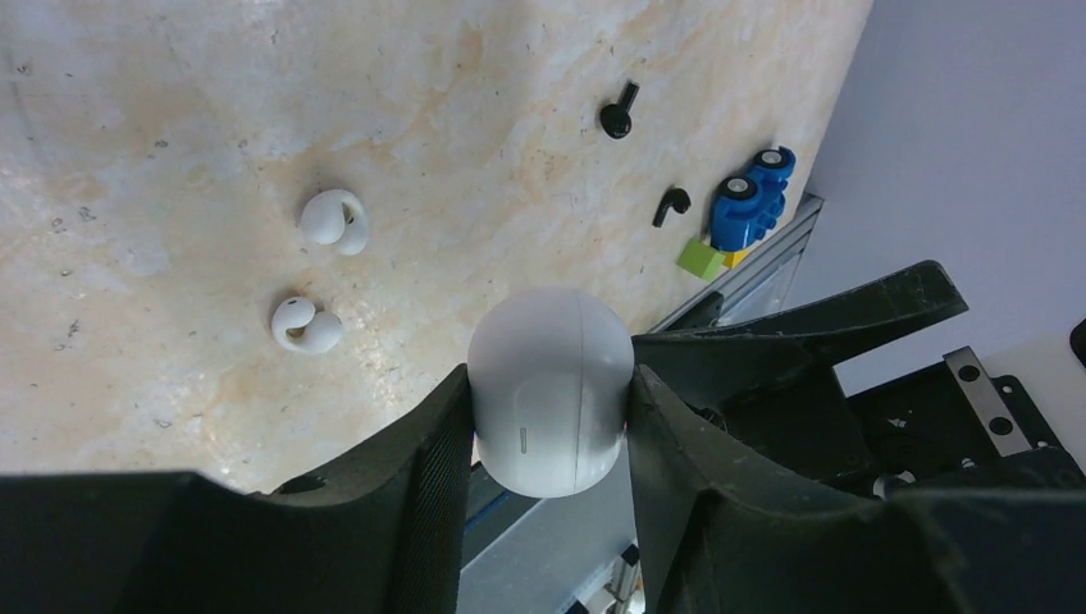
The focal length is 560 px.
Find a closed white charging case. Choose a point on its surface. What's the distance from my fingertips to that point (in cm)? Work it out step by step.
Where the fingertips would meet: at (552, 379), depth ≈ 14.9 cm
Closed white charging case: at (551, 390), depth ≈ 12.4 cm
Forward = object depth - fingertip depth = 12.4 - 14.9 = -2.5 cm
Right of the fingertips ≈ 0.0 cm
Down from the fingertips ≈ -0.1 cm
Total distance = √(forward² + right² + down²) = √((-2.5)² + 0.0² + (-0.1)²) = 2.5 cm
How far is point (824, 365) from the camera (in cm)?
20.6
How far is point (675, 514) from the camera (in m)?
0.089
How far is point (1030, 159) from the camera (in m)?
0.485
